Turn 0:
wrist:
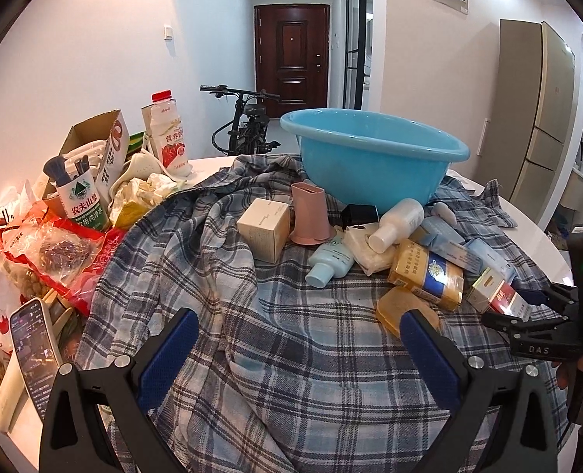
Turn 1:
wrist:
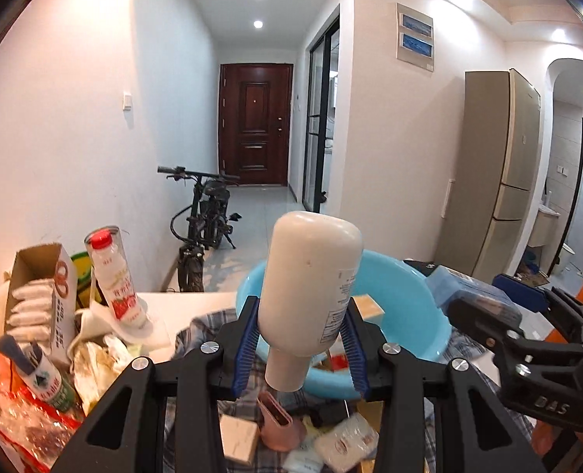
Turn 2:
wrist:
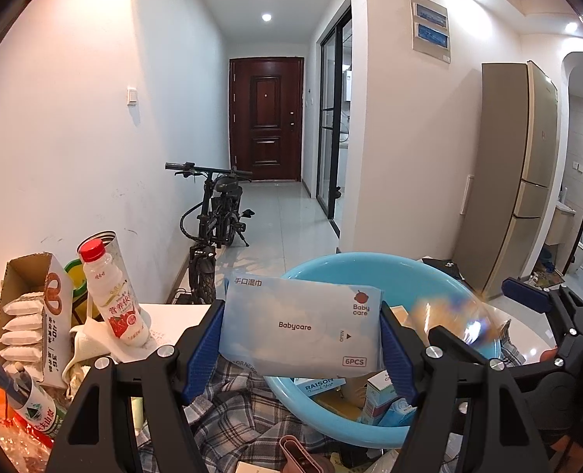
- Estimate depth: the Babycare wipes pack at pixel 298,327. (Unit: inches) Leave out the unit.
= 3.9
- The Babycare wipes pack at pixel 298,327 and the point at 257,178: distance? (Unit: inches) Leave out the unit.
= 156.4
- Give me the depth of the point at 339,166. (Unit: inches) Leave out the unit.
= 97.3
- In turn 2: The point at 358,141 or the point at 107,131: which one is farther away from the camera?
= point at 358,141
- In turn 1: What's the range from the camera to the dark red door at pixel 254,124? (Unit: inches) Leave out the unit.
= 140.3
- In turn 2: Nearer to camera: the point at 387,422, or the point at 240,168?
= point at 387,422
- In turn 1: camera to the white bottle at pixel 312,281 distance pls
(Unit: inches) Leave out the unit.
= 3.4
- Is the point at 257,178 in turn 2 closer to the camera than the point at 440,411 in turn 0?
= No
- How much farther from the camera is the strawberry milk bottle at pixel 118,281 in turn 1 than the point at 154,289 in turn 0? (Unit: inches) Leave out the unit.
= 4.3
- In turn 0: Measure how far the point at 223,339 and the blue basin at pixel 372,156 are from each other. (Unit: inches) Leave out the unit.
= 9.2
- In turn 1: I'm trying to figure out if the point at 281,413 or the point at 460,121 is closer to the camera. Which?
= point at 281,413
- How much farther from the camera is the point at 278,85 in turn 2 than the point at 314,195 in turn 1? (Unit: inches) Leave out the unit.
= 23.3
